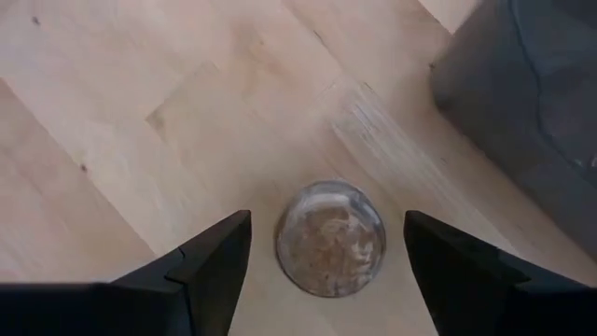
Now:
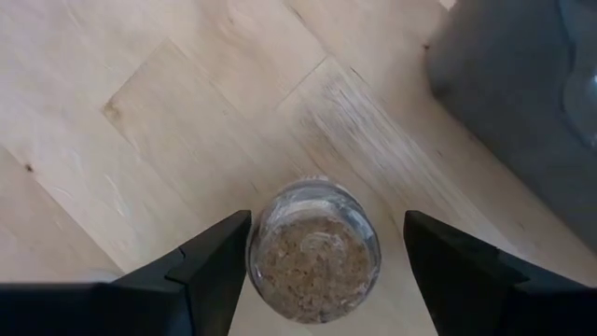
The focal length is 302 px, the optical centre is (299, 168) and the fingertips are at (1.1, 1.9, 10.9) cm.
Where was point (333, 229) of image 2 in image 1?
[349, 217]
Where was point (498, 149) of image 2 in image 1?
[496, 158]
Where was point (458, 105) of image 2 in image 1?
[460, 119]
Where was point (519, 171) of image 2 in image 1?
[515, 178]
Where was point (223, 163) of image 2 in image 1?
[250, 165]
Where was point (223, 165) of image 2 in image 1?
[250, 167]
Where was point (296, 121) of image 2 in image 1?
[315, 130]
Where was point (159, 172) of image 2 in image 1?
[194, 173]
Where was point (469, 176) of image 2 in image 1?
[471, 181]
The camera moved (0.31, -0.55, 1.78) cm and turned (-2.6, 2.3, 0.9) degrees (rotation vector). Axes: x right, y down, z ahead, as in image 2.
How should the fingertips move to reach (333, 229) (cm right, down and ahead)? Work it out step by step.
Match in image 1: (349, 217)
Lens distortion: small
With the camera's turn undone = (349, 217) rotated by (2.6, -2.3, -0.9) degrees = (337, 202)
Parallax in y = 202 - 229 = -27 px
Pixels from centre = 202 - 168 = 34 px
Depth = (focal length * move down - pixels from centre * move ahead) / parallax = (302 * (-0.55) - 34 * 1.78) / (-27) = (-166.1 - 60.52) / (-27) = -226.62 / (-27) = 8.4 cm
Right of the camera = (x - centre x) * depth / focal length = (333 - 299) * 8.4 / 302 = 0.9 cm
Down from the camera = (y - centre y) * depth / focal length = (229 - 168) * 8.4 / 302 = 1.7 cm
Offset = (right, down, depth) - fingertips = (0.9, 1.7, 8.4) - (1.1, 1.9, 10.9) = (-0.2, -0.2, -2.5) cm
Between the fingers? maybe
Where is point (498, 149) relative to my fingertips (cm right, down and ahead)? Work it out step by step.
Match in image 1: (496, 158)
Lens distortion: small
With the camera's turn undone = (496, 158) rotated by (2.6, -2.3, -0.9) degrees = (479, 142)
Parallax in x = 479 - 498 = -19 px
Pixels from centre = 479 - 299 = 180 px
Depth = (focal length * move right - pixels from centre * move ahead) / parallax = (302 * 0.31 - 180 * 1.78) / (-19) = (93.62 - 320.4) / (-19) = -226.78 / (-19) = 11.9 cm
Right of the camera ~ 8.0 cm
Down from the camera ~ -0.7 cm
Offset = (right, down, depth) - fingertips = (8.0, -0.7, 11.9) - (1.1, 1.9, 10.9) = (6.9, -2.6, 1.0) cm
Between the fingers? no
